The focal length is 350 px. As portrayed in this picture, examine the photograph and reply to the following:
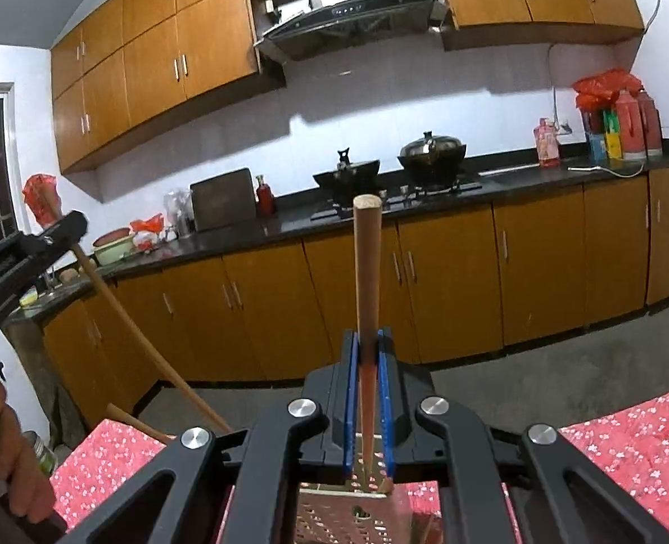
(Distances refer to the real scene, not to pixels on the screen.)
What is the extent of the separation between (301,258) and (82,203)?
1862 mm

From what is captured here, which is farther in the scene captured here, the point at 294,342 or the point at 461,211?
the point at 294,342

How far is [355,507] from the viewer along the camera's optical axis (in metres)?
0.222

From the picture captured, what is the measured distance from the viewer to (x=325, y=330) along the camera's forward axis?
1.508 m

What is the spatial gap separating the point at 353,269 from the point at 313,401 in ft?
4.296

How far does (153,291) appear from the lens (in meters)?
1.613

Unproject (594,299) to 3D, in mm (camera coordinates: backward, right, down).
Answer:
(-1242, 1163, 141)

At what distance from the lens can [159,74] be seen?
1444mm

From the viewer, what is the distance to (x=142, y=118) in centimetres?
154.5

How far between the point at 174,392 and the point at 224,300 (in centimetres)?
78.3

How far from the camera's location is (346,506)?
22.3cm

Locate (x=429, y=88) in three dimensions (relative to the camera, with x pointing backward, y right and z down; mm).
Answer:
(-1592, 483, -965)

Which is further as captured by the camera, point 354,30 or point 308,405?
point 354,30

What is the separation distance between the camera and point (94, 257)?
2.001m

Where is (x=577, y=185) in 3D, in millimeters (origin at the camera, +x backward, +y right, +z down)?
(-1106, 962, -337)

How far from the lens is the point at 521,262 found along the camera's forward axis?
1.256m

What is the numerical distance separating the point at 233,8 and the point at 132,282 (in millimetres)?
1475

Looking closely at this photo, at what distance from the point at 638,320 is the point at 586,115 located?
114.5cm

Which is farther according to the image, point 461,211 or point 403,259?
point 403,259

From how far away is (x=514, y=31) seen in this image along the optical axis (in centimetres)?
121.0

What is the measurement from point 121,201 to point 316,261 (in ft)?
5.686
